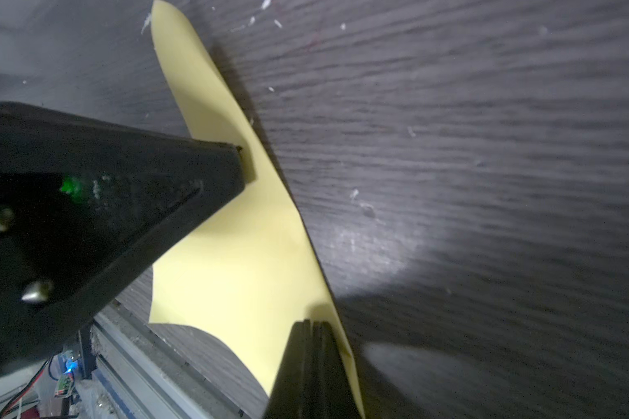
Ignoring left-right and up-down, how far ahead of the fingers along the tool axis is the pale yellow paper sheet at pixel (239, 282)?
~0.9 in.
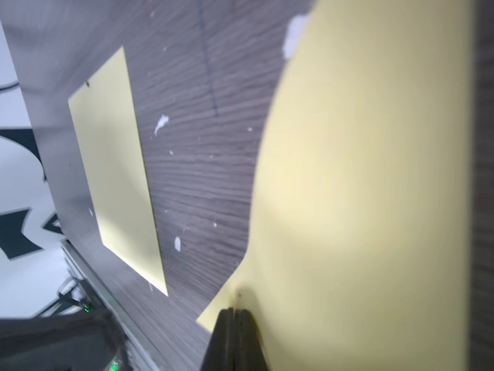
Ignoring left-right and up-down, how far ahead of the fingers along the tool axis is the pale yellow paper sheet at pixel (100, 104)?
~4.1 in.
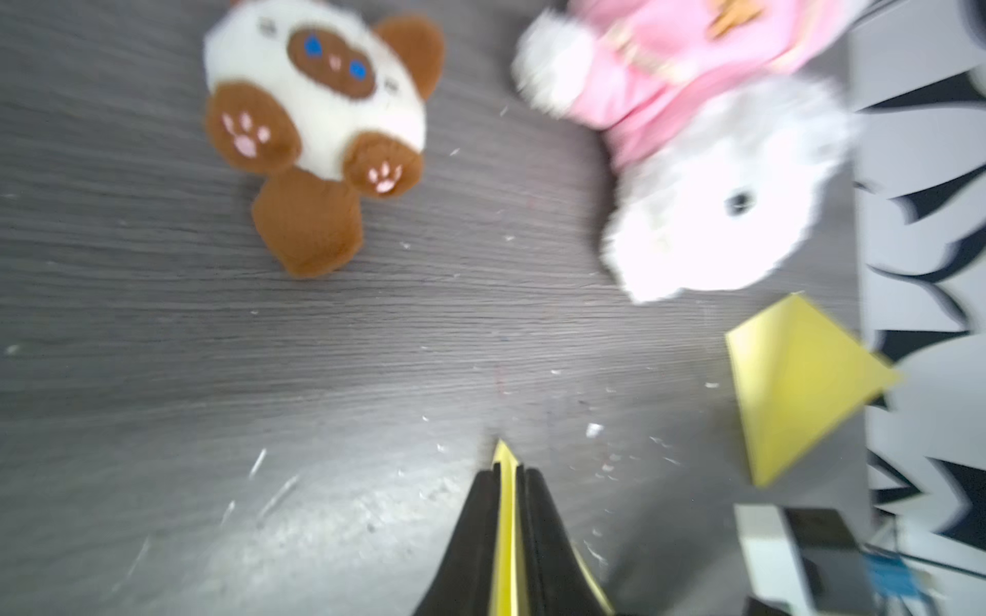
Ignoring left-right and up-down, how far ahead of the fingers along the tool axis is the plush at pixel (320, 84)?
~3.1 in.
